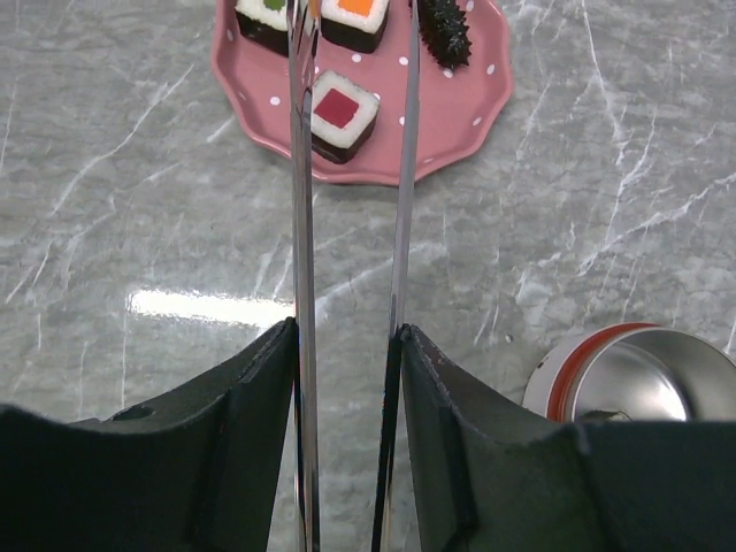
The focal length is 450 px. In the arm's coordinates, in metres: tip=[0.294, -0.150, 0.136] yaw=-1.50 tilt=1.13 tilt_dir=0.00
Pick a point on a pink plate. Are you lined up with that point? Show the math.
Pink plate: pixel (464, 102)
Where the gripper would land if lowered straight down: (327, 357)
Error right in the picture ~ 0.085 m
Error up in the picture ~ 0.171 m
Picture right, in the arm's axes = (cos(yaw), sin(yaw)) = (cos(-1.50), sin(-1.50)) = (0.071, -0.997)
Picture up, in the arm's axes = (-sin(yaw), cos(yaw)) = (0.997, 0.071)
Move = error right * picture right + error up * picture up = 0.085 * (0.071, -0.997) + 0.171 * (0.997, 0.071) = (0.177, -0.073) m
Goal = tip + move = (0.294, -0.150) + (0.177, -0.073) = (0.471, -0.223) m
Length of the move = sqrt(0.177**2 + (-0.073)**2) = 0.191 m
Lined up (within 0.02 m)? 0.191 >= 0.02, so no
